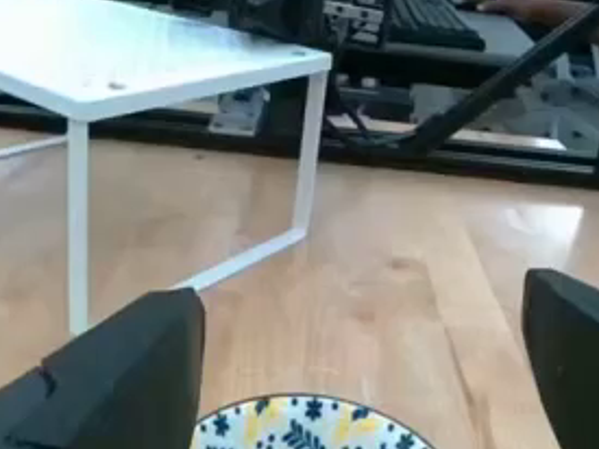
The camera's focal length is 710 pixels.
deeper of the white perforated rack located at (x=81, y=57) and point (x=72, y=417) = The white perforated rack located at (x=81, y=57).
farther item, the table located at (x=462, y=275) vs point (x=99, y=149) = Point (x=99, y=149).
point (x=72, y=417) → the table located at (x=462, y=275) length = 515 mm.
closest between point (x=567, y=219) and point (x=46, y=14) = Point (x=46, y=14).
